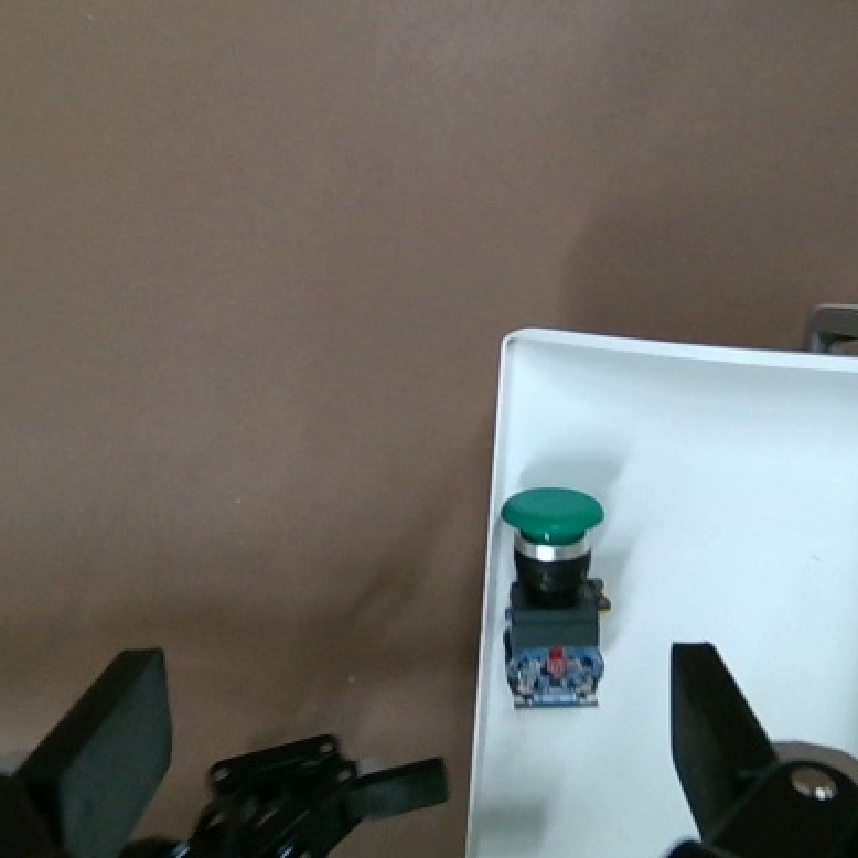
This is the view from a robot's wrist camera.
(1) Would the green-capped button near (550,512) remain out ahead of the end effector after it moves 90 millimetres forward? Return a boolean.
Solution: True
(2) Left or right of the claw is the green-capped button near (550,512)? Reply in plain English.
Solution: The lateral correction needed for the green-capped button near (550,512) is to the right.
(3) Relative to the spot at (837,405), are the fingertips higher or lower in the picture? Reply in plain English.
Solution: In the picture, the fingertips appear lower than the spot at (837,405).
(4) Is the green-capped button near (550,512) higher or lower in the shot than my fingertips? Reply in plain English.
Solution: The green-capped button near (550,512) is higher in the shot.
